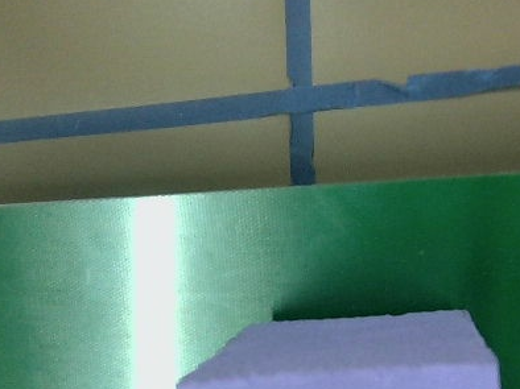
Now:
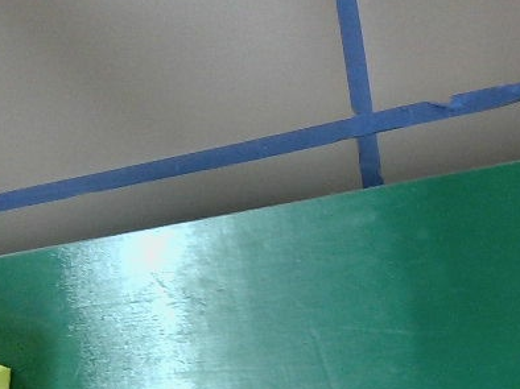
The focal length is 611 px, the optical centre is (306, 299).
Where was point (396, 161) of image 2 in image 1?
[334, 149]
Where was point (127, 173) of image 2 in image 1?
[20, 126]
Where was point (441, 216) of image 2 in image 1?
[353, 234]
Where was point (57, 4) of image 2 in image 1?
out of view
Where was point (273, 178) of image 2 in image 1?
[188, 153]
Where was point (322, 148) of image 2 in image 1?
[248, 123]
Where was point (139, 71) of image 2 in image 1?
[43, 4]
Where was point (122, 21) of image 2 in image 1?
out of view
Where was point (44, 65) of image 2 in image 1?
out of view
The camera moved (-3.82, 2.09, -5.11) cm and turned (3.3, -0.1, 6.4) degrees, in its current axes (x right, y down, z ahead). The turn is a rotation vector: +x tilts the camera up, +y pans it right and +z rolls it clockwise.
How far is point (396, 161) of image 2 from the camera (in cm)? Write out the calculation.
Same point in image 1: (334, 149)
Lens distortion: small
Without the rotation = (334, 149) rotated by (-3.3, 0.1, -6.4) degrees = (320, 184)
Shift in x = 320 - 396 = -76 px
Pixels from centre = 320 - 306 = 14 px
Depth = (focal length * move right - pixels from centre * move ahead) / shift = (611 * (-3.82) - 14 * (-5.11)) / (-76) = (-2334.02 - (-71.54)) / (-76) = -2262.48 / (-76) = 29.8 cm
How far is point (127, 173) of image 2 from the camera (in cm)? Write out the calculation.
Same point in image 1: (20, 126)
Lens distortion: small
Without the rotation = (20, 126) rotated by (-3.3, 0.1, -6.4) degrees = (10, 196)
Shift in x = 10 - 127 = -117 px
Pixels from centre = 10 - 306 = -296 px
Depth = (focal length * move right - pixels from centre * move ahead) / shift = (611 * (-3.82) - (-296) * (-5.11)) / (-117) = (-2334.02 - 1512.56) / (-117) = -3846.58 / (-117) = 32.9 cm
